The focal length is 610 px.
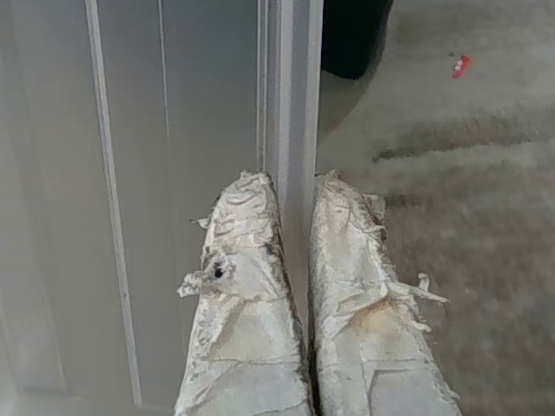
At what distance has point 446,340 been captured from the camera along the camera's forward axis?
0.791m

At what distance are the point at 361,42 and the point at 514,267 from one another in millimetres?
430

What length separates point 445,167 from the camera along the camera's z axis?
969mm

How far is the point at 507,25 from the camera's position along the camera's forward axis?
1.180 meters

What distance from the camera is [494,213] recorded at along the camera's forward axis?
914 mm

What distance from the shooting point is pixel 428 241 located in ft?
2.905

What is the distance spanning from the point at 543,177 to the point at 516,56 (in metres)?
0.285

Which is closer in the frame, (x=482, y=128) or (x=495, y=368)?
(x=495, y=368)

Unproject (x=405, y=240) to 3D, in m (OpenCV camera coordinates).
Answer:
(0.180, 0.047, 0.886)

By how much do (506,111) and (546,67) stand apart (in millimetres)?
144

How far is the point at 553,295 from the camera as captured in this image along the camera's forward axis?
2.720ft

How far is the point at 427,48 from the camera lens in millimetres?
1144

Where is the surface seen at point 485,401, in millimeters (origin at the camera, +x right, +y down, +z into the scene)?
(249, 234, 743)

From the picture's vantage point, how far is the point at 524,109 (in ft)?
3.417

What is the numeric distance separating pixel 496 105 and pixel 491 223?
9.75 inches

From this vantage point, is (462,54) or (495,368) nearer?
(495,368)

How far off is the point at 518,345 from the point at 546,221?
209 millimetres

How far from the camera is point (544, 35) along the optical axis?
1158 mm

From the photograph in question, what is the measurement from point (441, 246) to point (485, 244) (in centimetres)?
6.2

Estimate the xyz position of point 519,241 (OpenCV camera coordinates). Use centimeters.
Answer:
(34.0, 4.9, 88.3)
